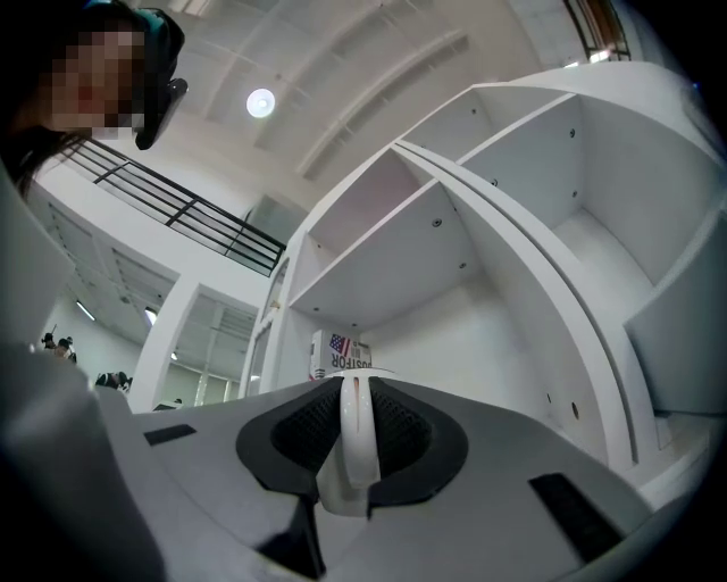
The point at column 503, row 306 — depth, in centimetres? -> about 27.7 centimetres
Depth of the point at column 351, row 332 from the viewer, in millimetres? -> about 501 millimetres
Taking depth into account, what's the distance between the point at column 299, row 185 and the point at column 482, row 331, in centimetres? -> about 490.2 centimetres
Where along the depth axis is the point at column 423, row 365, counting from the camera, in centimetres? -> about 35.7 centimetres
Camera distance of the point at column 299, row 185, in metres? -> about 3.877 metres
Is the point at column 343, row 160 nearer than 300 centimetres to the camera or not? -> nope
